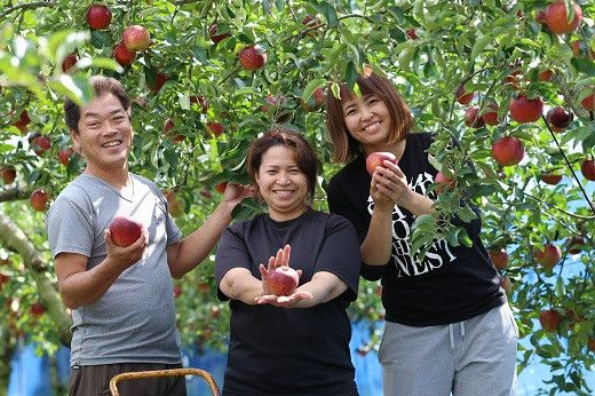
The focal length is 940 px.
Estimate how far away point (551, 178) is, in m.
3.719
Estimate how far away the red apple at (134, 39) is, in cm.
322.1
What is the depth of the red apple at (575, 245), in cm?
400.0
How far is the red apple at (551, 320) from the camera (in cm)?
388.7
